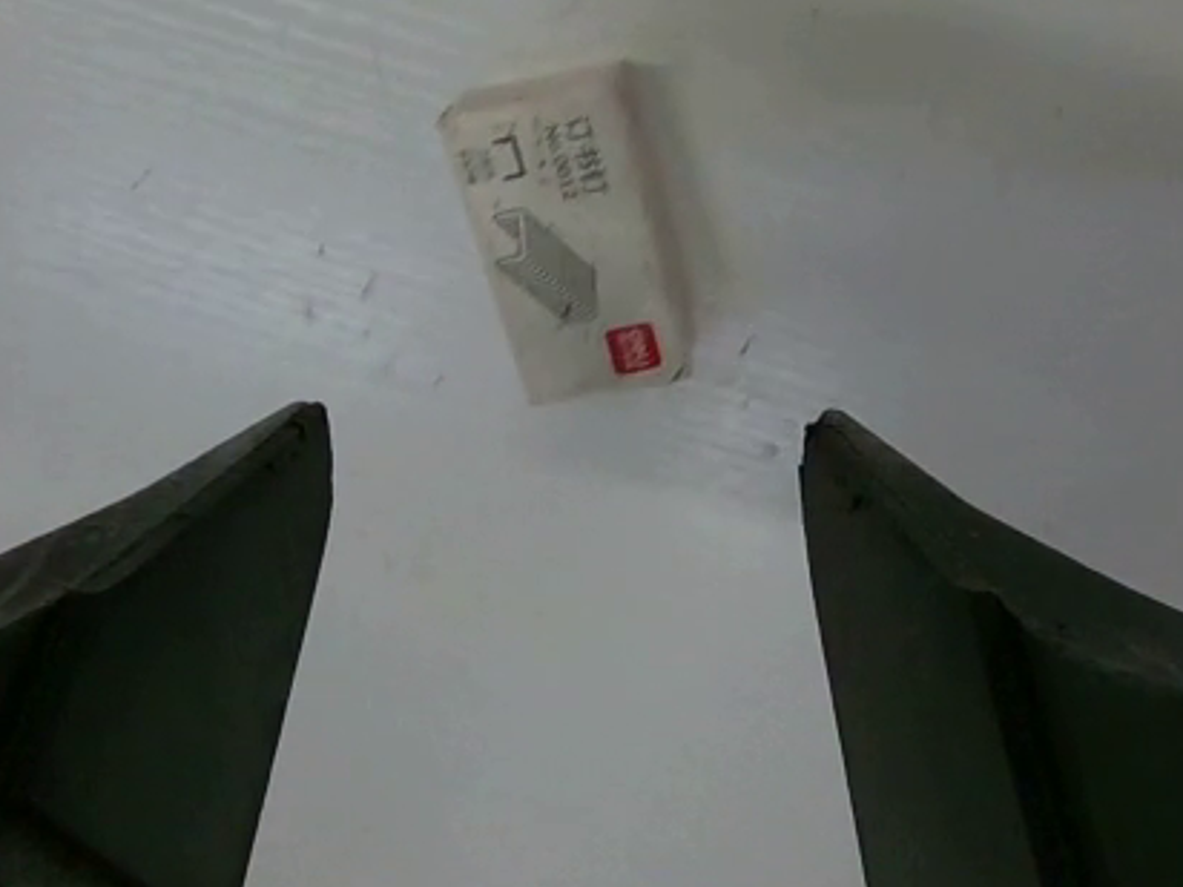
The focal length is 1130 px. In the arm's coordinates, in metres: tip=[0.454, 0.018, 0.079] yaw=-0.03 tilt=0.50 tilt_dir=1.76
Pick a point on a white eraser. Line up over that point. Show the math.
White eraser: pixel (558, 179)
Where the gripper would land: (604, 304)
Offset right in the picture ≈ -0.008 m
Offset up in the picture ≈ 0.022 m
Picture right, in the arm's axes = (cos(yaw), sin(yaw)) = (cos(-0.03), sin(-0.03)) = (1.000, -0.030)
Picture up, in the arm's axes = (-sin(yaw), cos(yaw)) = (0.030, 1.000)
Move = offset right × picture right + offset up × picture up = -0.008 × (1.000, -0.030) + 0.022 × (0.030, 1.000) = (-0.007, 0.022) m
New position = tip + move = (0.454, 0.018) + (-0.007, 0.022) = (0.447, 0.040) m
Length of the move = √((-0.007)² + 0.022²) = 0.023 m
Lined up before moving (within 0.02 m)? 0.023 ≥ 0.02, so no
